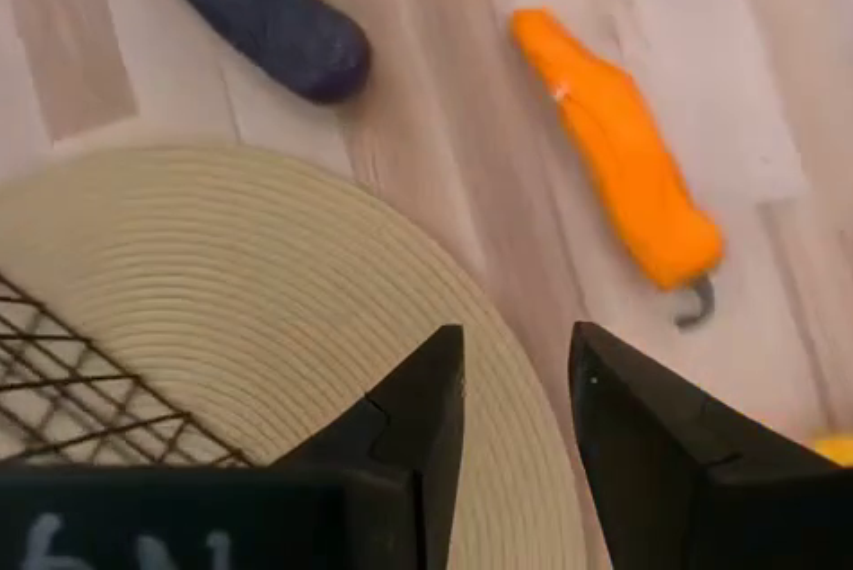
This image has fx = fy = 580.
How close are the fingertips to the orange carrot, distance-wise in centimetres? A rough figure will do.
Approx. 13 cm

